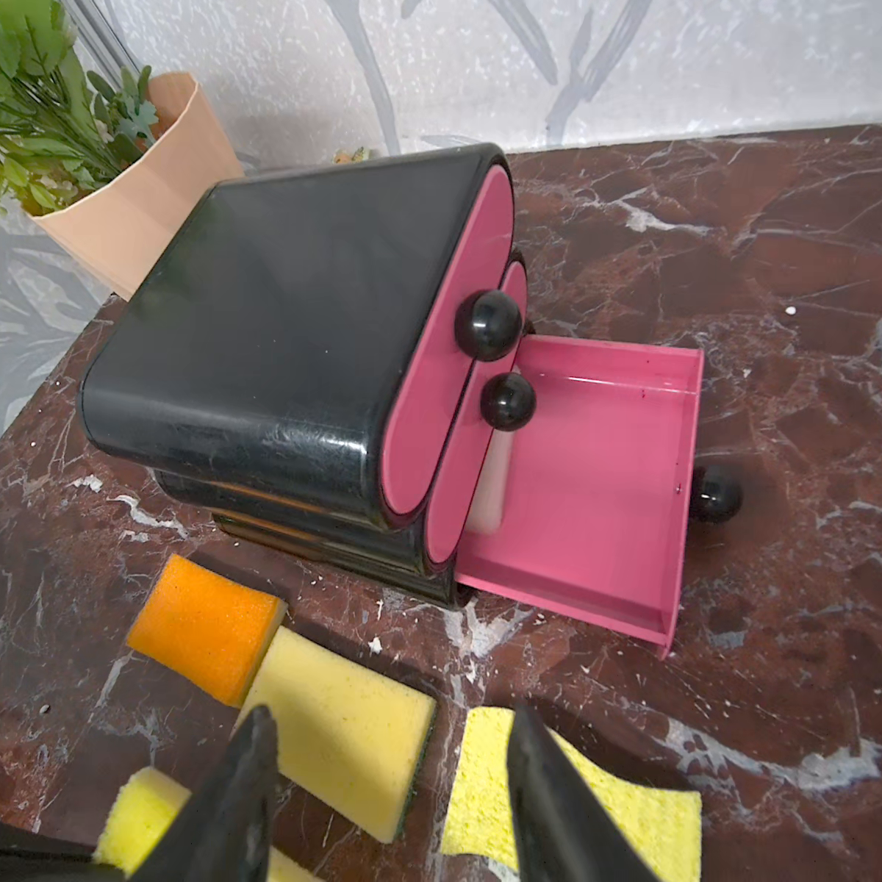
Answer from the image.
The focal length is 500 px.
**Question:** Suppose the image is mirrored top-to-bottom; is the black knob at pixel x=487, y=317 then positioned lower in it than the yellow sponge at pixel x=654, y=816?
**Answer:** yes

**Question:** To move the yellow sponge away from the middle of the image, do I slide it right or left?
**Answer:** right

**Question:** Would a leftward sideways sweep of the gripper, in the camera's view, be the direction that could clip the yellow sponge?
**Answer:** no

